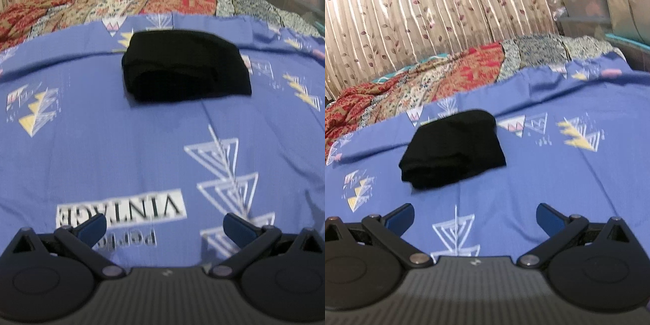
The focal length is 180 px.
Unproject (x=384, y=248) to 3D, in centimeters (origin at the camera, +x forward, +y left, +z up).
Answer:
(6.1, 4.1, -3.5)

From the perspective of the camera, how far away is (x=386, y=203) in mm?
392

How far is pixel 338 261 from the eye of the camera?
0.134 feet

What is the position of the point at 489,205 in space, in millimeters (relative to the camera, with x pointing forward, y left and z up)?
(311, -4, -72)

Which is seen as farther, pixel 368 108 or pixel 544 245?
pixel 368 108

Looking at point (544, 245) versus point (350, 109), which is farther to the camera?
point (350, 109)

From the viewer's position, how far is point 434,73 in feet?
2.59

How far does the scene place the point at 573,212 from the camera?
24.9 cm

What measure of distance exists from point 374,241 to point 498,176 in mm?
300

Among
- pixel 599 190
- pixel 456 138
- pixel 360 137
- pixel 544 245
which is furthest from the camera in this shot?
pixel 360 137

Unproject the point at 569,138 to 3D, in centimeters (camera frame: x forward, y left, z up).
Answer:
(37.4, -17.9, 5.0)

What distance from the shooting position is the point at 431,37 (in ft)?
3.54

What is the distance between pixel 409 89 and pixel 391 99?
3.84 inches

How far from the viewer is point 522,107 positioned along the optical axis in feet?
1.75

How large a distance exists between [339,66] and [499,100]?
147.9 cm

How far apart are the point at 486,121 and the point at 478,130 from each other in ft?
0.10

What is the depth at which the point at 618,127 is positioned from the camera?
346mm

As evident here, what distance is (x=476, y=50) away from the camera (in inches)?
34.48

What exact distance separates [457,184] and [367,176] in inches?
13.55

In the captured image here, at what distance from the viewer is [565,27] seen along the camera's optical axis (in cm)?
96.1

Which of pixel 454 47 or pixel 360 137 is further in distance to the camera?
pixel 454 47

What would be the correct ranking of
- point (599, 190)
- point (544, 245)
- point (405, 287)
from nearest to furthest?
point (405, 287) → point (544, 245) → point (599, 190)

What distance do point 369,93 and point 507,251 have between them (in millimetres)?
1242
